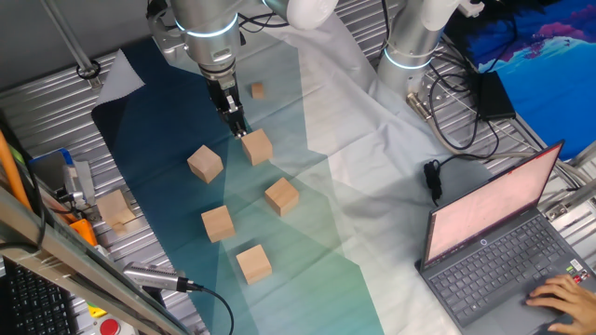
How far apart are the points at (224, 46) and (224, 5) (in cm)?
8.1
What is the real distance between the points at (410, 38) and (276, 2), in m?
0.471
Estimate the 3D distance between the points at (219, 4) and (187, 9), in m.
0.047
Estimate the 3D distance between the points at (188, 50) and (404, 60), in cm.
56.1
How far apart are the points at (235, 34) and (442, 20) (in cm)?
50.3
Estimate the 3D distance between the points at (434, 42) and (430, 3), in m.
0.155
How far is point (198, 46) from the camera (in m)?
0.704
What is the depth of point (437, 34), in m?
1.002
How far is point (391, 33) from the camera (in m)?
1.037
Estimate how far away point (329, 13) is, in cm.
66.3
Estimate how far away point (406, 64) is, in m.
1.070
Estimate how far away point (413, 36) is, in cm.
99.1
